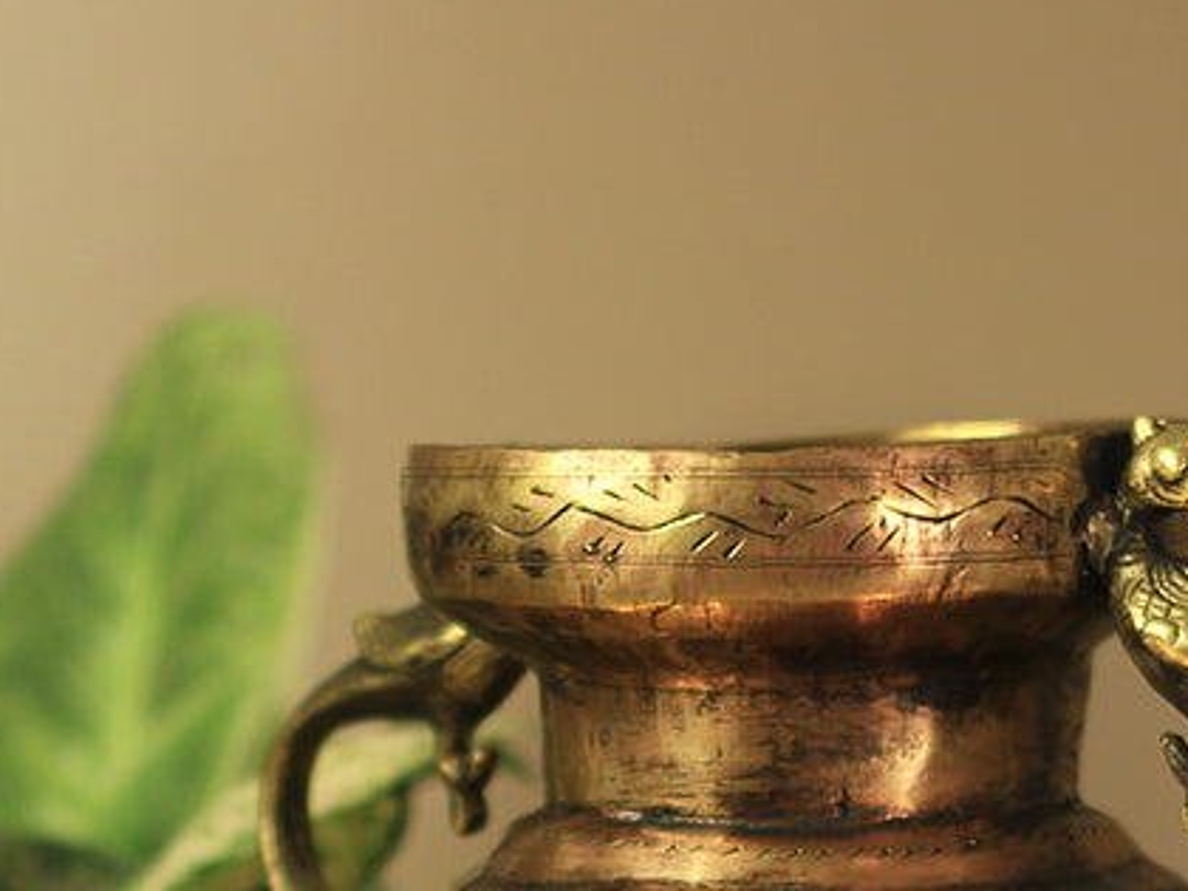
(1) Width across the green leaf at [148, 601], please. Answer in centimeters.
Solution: Around 5.9 cm, I'd say.
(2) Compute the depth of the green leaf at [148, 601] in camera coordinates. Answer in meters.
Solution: I'd estimate 1.117 m.
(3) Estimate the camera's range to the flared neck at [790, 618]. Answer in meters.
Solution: About 0.848 m.
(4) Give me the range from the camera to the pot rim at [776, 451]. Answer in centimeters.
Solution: That's 84.4 cm.
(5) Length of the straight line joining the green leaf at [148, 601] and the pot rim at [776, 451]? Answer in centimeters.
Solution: Approximately 30.5 cm.
